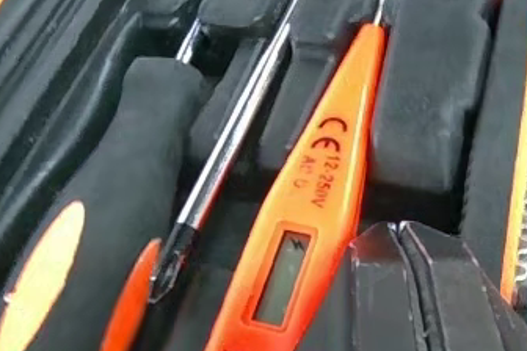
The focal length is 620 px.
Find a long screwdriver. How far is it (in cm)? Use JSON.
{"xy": [58, 337], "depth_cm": 9.8}
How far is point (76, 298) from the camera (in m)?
0.101
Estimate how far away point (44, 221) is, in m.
0.111
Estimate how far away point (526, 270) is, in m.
0.100
